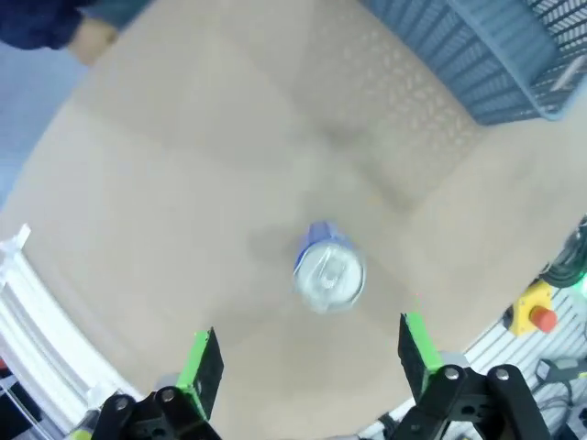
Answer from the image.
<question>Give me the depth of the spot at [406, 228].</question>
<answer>approx. 355 mm</answer>
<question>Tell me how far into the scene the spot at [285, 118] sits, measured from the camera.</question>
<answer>approx. 342 mm</answer>
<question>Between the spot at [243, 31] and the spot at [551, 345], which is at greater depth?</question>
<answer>the spot at [551, 345]</answer>
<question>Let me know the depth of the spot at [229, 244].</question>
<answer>approx. 364 mm</answer>
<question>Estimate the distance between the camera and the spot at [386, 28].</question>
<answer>approx. 321 mm</answer>
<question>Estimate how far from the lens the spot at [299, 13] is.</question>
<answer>approx. 321 mm</answer>
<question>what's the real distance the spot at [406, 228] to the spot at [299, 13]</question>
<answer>approx. 277 mm</answer>
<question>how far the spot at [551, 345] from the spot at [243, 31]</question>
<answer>approx. 759 mm</answer>
